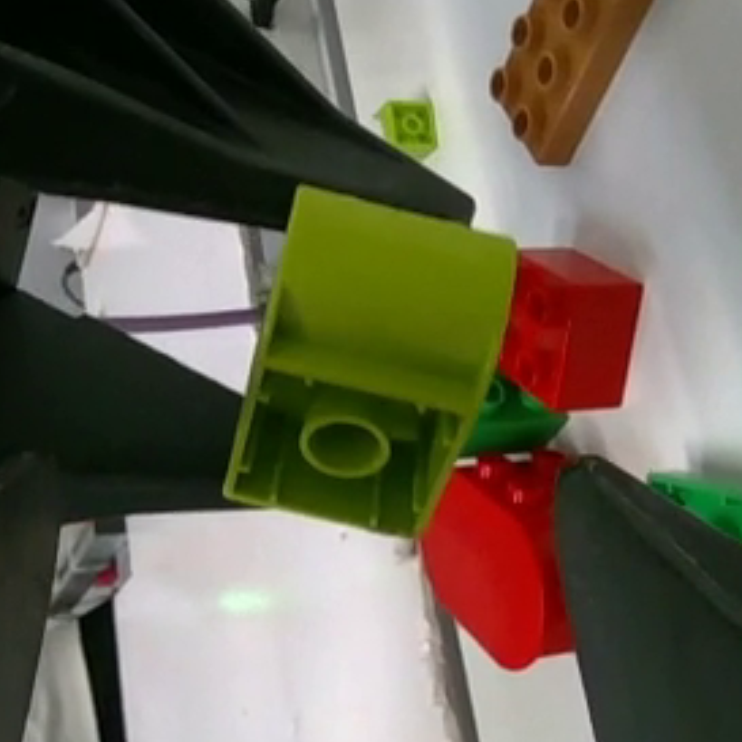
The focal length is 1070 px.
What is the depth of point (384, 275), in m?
0.14
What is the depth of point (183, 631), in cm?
67.8
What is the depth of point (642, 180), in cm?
24.6
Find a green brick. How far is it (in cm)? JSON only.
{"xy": [373, 365], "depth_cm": 14.7}
